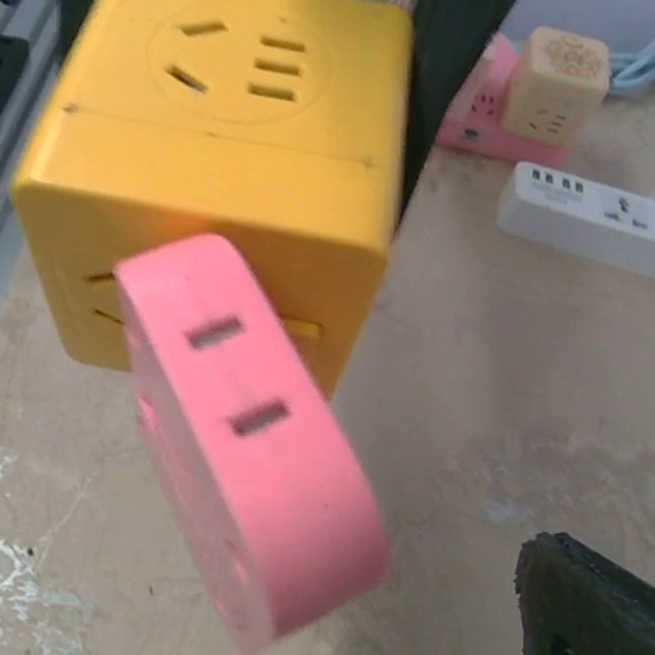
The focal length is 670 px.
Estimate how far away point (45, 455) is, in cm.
31.9
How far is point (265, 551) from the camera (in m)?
0.07
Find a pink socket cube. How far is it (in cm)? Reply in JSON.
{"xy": [267, 484], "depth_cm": 7.6}
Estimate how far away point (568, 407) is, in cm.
38.3
